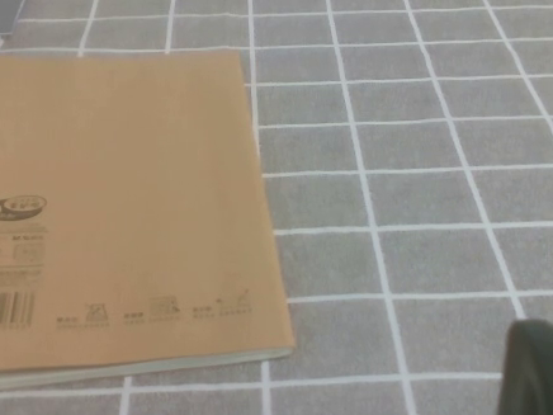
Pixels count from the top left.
| the brown notebook at (x=100, y=206) depth estimate (centimeters) | 34.3 |
| the brown notebook at (x=100, y=206) to the spot at (x=204, y=141) straight line (centimeters) | 6.4 |
| camera-to-spot at (x=519, y=152) distance (centimeters) | 37.7 |
| distance camera to the spot at (x=289, y=215) (centimeters) | 34.7 |
